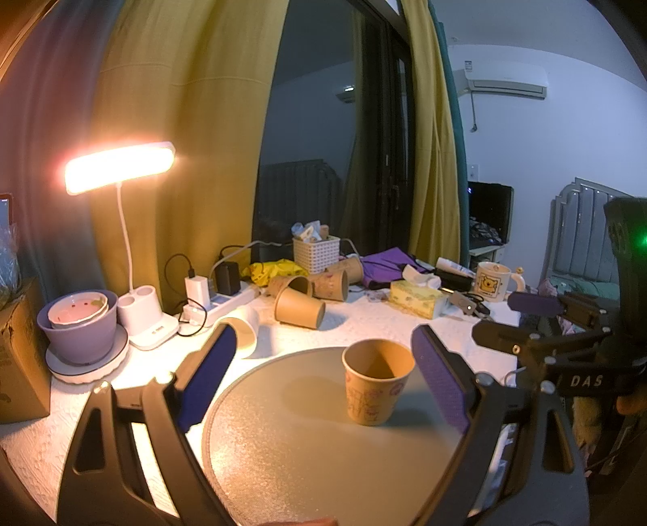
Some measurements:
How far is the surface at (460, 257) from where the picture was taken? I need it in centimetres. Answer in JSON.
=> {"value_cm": 117.1}
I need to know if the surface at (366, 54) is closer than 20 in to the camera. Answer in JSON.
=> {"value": false}
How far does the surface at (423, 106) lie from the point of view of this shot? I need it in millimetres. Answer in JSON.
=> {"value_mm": 1004}
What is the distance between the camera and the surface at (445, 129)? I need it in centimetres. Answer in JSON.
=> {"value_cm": 108.2}
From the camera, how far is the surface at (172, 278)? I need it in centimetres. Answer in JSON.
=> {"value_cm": 43.9}
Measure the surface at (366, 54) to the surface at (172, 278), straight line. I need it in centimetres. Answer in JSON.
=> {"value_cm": 155.5}
